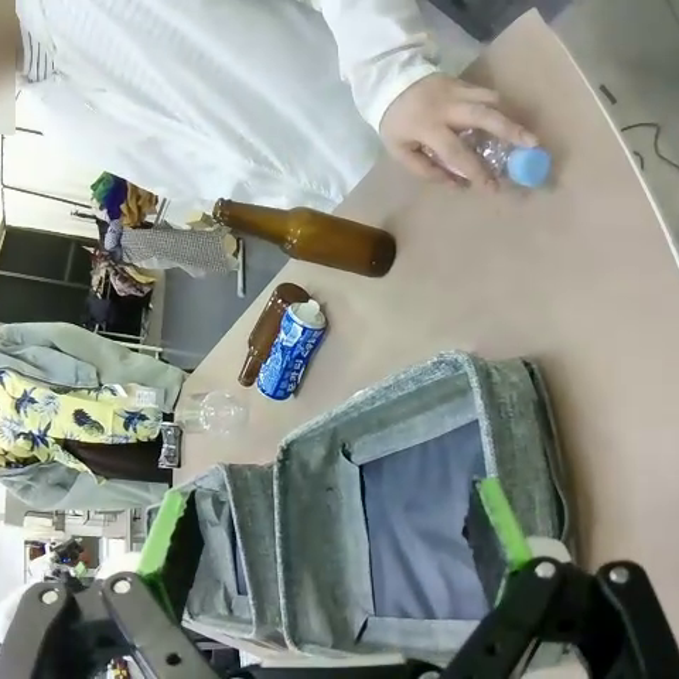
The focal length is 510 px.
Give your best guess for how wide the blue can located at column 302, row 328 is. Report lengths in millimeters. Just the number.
49
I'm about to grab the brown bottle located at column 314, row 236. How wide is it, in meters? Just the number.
0.05
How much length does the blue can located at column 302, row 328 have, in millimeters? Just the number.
138
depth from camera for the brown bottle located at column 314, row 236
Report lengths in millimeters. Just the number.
491
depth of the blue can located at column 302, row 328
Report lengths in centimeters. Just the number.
62
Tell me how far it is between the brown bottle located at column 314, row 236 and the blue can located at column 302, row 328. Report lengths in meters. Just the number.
0.15
